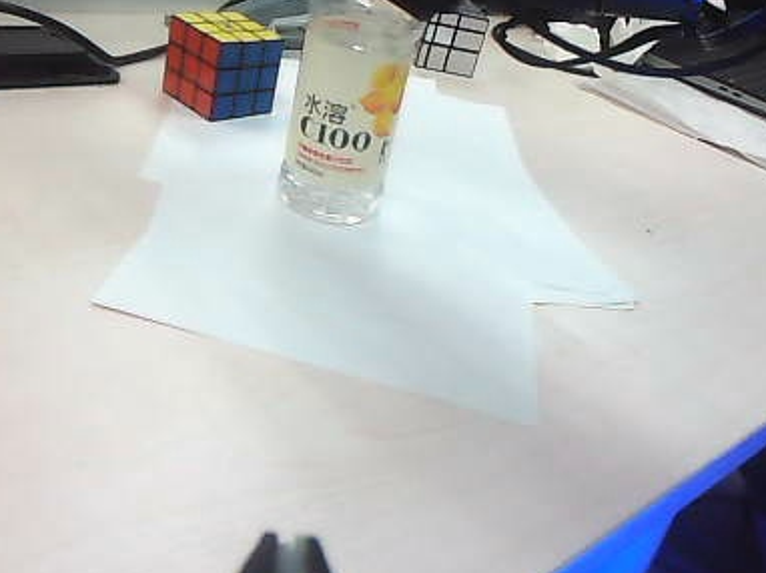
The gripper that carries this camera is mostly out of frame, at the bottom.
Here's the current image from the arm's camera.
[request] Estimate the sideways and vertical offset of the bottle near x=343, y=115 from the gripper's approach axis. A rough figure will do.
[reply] 1 inch to the left / 5 inches down
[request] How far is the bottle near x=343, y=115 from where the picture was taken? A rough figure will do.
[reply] 20 inches
